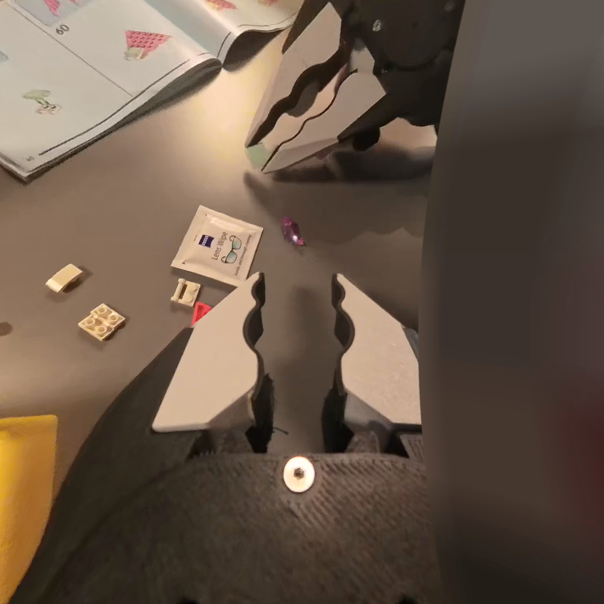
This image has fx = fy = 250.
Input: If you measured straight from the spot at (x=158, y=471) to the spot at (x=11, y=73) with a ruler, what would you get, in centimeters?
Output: 29.4 centimeters
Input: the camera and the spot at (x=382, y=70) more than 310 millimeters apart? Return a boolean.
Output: False
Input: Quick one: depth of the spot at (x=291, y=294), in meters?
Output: 0.194 meters
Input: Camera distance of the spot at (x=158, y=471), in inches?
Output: 2.1 inches
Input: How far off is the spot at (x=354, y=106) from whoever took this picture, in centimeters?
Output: 17.9 centimeters
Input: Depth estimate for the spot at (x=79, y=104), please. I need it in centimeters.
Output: 18.8 centimeters
